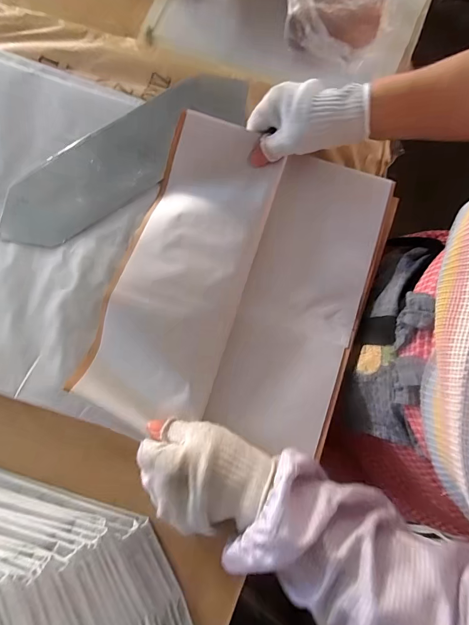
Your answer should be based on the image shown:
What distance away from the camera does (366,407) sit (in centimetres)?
35.8

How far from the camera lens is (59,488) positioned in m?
0.352

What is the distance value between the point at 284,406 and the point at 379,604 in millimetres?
158

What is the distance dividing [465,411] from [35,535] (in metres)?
0.348

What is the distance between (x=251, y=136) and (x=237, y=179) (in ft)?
0.160

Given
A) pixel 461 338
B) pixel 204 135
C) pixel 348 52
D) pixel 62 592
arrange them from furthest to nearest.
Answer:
1. pixel 348 52
2. pixel 204 135
3. pixel 62 592
4. pixel 461 338

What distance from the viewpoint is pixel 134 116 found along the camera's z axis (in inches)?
15.09

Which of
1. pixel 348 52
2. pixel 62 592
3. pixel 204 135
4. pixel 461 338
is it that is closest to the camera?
pixel 461 338

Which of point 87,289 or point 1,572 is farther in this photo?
point 87,289

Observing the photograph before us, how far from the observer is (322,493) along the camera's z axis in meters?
0.287

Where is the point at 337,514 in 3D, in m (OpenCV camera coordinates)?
(0.084, 0.162, 0.284)

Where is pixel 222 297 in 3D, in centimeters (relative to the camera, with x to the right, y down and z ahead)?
(-1.3, -1.9, 35.8)

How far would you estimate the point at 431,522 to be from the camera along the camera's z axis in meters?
0.394

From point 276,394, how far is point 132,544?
194mm

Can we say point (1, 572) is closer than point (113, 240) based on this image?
Yes

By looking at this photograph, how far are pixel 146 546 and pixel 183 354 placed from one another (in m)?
0.183

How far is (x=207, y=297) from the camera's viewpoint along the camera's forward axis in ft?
1.163

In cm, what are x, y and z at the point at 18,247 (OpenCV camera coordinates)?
(-24.6, -7.6, 37.4)

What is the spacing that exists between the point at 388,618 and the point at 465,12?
1838 millimetres

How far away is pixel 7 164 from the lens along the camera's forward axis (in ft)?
1.252

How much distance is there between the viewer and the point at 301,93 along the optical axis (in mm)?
318

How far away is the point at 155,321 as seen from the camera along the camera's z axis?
0.347 meters
